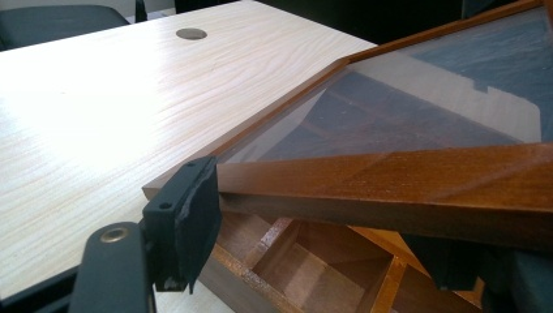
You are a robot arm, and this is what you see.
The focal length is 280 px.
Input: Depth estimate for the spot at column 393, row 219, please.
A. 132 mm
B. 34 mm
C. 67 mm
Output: C
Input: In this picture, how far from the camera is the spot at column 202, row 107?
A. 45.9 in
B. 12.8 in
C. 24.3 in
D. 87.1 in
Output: B
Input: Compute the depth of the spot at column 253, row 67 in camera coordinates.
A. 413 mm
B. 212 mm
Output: A
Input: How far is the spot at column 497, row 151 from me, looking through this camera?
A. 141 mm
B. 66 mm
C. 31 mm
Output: B
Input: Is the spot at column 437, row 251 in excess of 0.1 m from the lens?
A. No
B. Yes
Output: A
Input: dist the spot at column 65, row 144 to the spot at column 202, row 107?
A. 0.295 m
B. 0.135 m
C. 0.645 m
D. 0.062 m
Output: B
